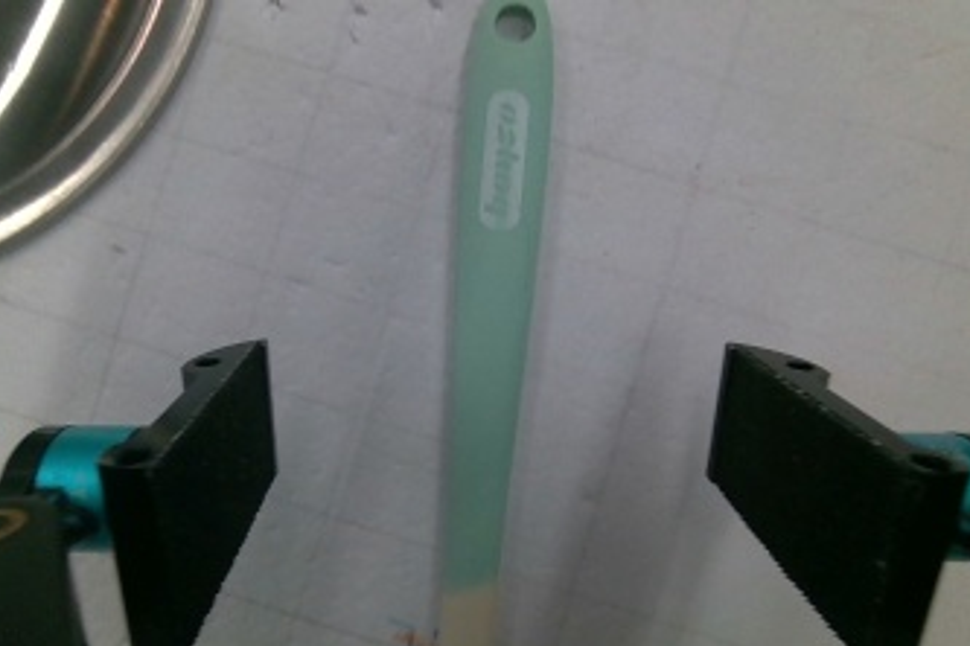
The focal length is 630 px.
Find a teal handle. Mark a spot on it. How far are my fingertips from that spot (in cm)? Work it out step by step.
Where the fingertips would meet: at (485, 390), depth ≈ 11.4 cm
Teal handle: at (490, 362), depth ≈ 11.4 cm
Ahead = object depth - fingertip depth = 11.4 - 11.4 = 0.0 cm
Right of the fingertips ≈ 0.1 cm
Down from the fingertips ≈ -0.5 cm
Straight-line distance = sqrt(ahead^2 + right^2 + down^2) = sqrt(0.0^2 + 0.1^2 + (-0.5)^2) = 0.5 cm
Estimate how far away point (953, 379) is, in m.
0.115
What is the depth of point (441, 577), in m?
0.115
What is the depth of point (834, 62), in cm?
11.5
